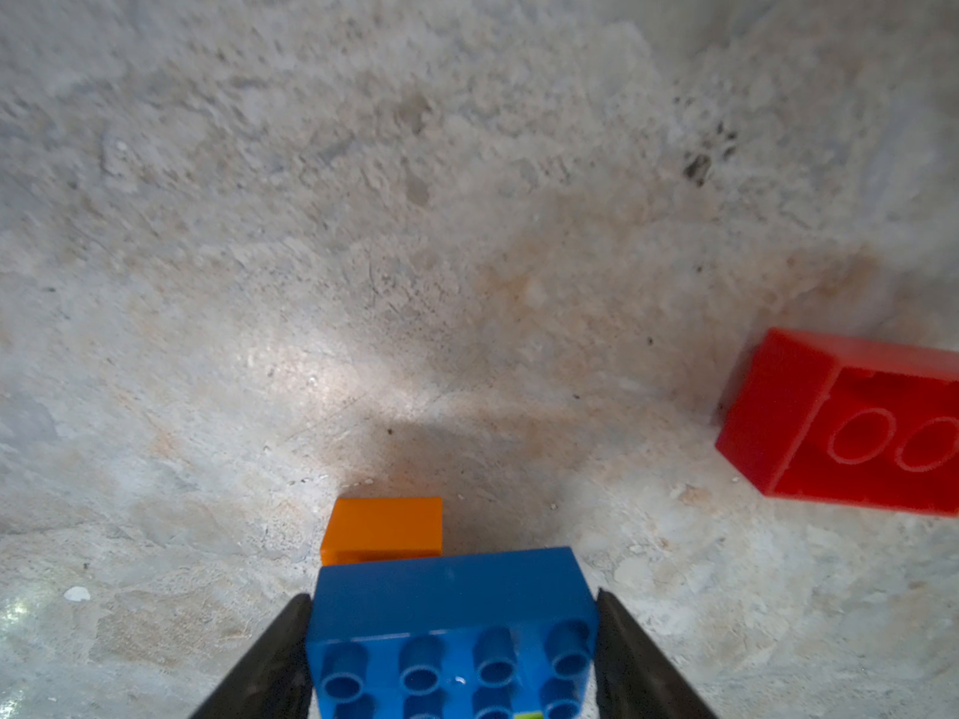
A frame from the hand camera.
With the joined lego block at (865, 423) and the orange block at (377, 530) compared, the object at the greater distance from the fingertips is the joined lego block.
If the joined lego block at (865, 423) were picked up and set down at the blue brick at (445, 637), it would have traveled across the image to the left.
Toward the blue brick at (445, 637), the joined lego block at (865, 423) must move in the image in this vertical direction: down.
